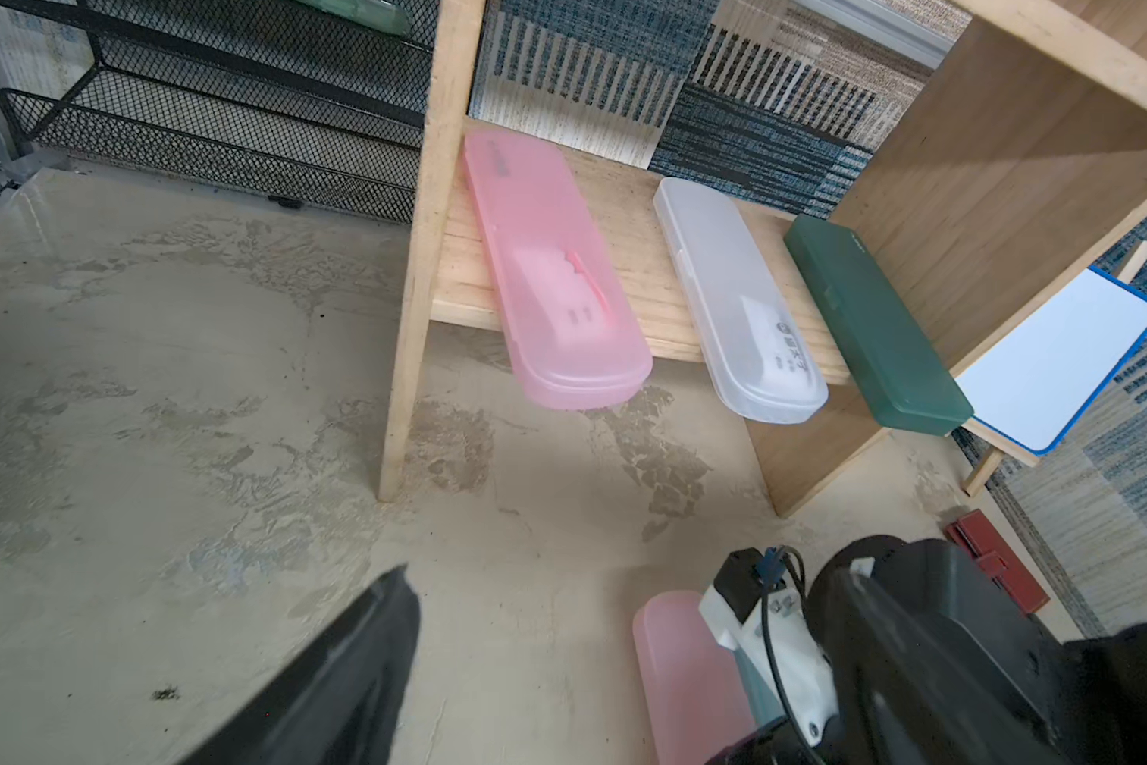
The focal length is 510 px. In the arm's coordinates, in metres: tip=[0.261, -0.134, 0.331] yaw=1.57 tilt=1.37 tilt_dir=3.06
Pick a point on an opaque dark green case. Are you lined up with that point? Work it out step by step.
Opaque dark green case: pixel (916, 399)
Spot straight below the gripper: below the image
Offset right in the image ≈ 0.236 m
Offset up in the image ≈ 0.181 m
Image right, in the arm's axes = (cos(yaw), sin(yaw)) = (cos(1.57), sin(1.57)) = (0.001, 1.000)
Image up, in the arm's axes = (-sin(yaw), cos(yaw)) = (-1.000, 0.001)
Move = offset right · image right + offset up · image up = 0.236 · (0.001, 1.000) + 0.181 · (-1.000, 0.001) = (-0.181, 0.236) m
Target = tip + move = (0.261, -0.134) + (-0.181, 0.236) = (0.080, 0.102) m
Distance to move = √((-0.181)² + 0.236²) = 0.297 m
Lined up (within 0.02 m)? 0.297 ≥ 0.02, so no
